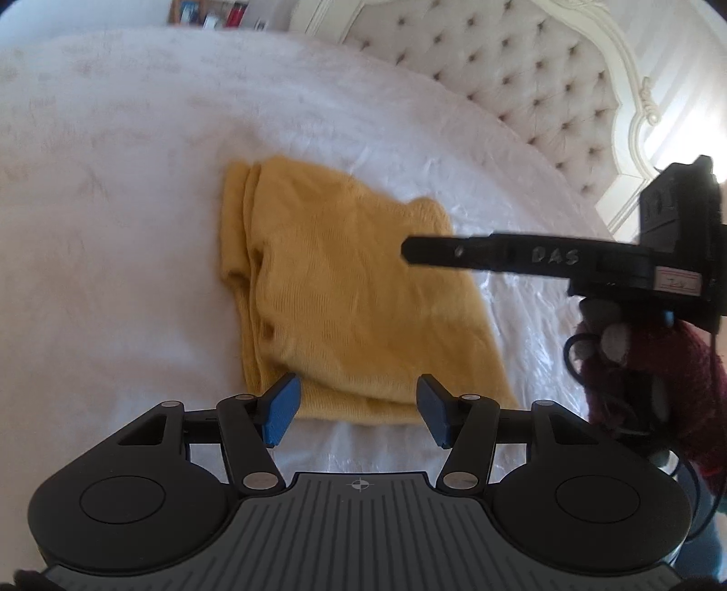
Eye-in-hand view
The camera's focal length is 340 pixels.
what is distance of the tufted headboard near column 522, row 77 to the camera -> 98.6 cm.
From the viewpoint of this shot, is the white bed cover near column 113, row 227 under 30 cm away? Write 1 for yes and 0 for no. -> 1
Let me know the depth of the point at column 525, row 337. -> 32.2 cm.
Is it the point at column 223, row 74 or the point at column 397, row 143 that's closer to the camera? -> The point at column 223, row 74.
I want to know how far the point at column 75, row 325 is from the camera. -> 12.2 cm.
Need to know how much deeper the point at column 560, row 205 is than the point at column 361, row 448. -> 70.4 cm.
